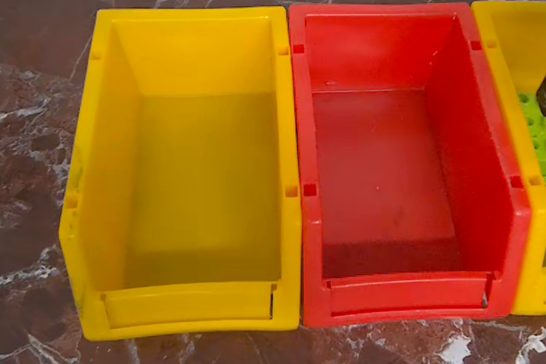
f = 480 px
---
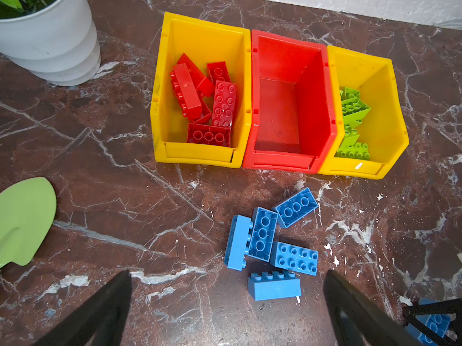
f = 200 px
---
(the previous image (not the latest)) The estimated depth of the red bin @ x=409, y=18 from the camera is 312 mm.
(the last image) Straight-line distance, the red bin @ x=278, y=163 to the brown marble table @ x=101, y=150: 257 mm.
